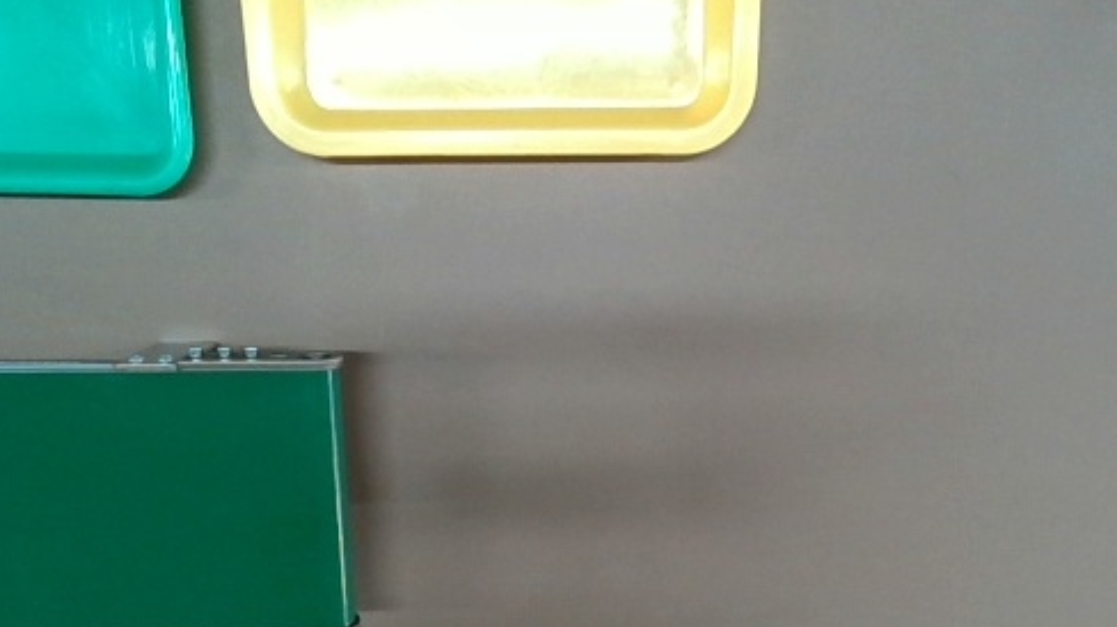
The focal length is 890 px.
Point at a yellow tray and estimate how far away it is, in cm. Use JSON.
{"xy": [440, 12], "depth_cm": 47.4}
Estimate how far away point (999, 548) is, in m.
0.574
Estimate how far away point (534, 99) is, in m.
0.489
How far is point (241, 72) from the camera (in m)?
0.480
